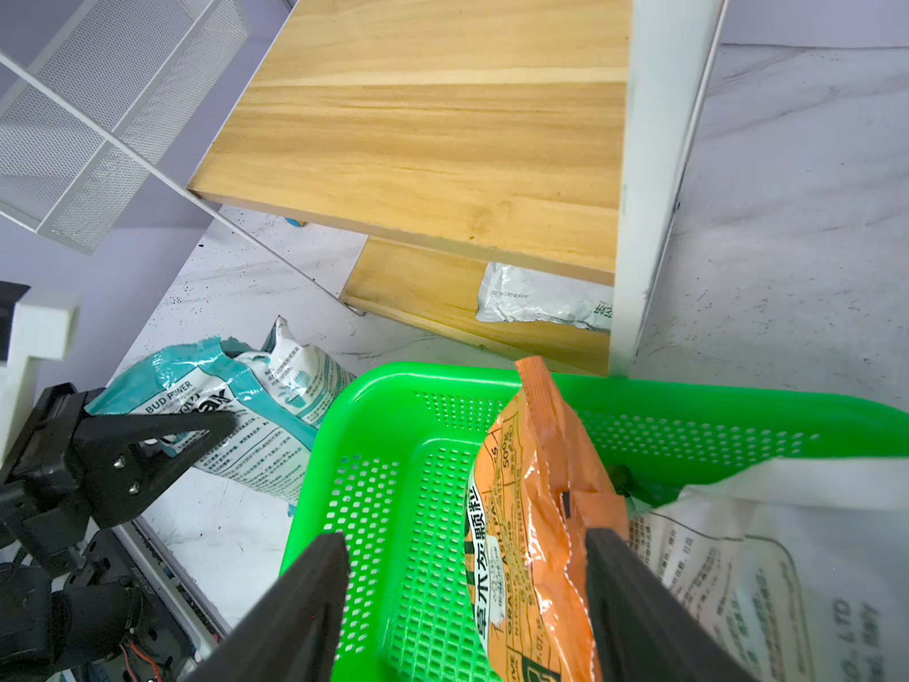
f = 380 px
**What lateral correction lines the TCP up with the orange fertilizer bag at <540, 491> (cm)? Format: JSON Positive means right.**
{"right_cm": 3.4}

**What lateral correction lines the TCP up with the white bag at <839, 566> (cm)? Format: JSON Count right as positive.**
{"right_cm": 8.1}

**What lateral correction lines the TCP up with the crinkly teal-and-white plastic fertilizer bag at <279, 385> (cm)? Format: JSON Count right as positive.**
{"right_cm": -12.8}

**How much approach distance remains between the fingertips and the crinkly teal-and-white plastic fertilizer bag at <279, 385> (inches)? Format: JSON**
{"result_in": 6.4}

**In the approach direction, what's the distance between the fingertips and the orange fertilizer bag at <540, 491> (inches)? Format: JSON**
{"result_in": 2.2}

